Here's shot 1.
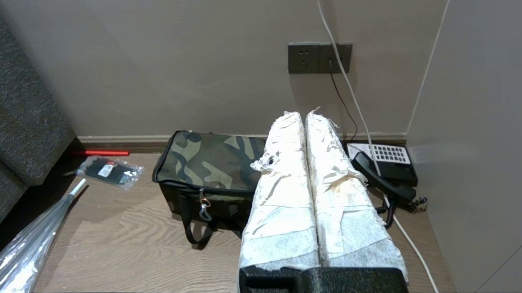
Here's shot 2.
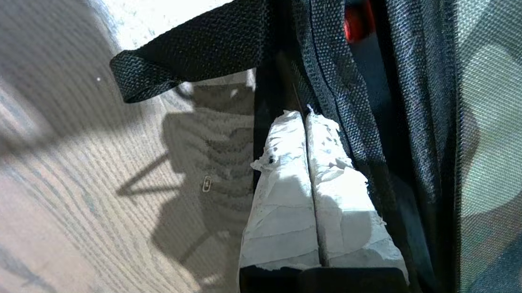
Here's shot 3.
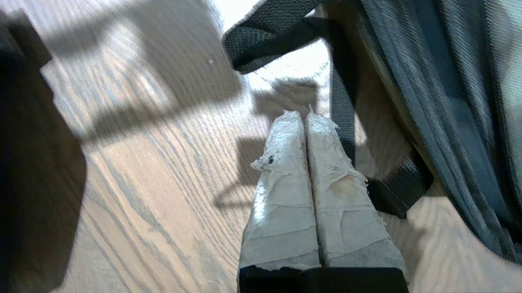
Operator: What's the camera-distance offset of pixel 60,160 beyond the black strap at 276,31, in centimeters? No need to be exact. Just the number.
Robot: 15
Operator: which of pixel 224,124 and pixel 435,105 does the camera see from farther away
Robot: pixel 224,124
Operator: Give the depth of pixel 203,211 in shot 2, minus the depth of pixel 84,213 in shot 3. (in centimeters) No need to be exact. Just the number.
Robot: -9
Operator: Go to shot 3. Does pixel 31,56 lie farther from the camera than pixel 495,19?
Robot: yes
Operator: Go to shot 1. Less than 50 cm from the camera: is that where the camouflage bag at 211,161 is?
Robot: no
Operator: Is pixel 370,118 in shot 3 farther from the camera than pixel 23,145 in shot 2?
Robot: yes
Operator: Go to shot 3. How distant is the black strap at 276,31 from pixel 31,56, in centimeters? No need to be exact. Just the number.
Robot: 27
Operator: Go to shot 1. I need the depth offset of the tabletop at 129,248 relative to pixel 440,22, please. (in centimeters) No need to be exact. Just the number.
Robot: 12
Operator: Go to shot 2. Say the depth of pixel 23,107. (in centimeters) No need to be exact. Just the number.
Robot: 23
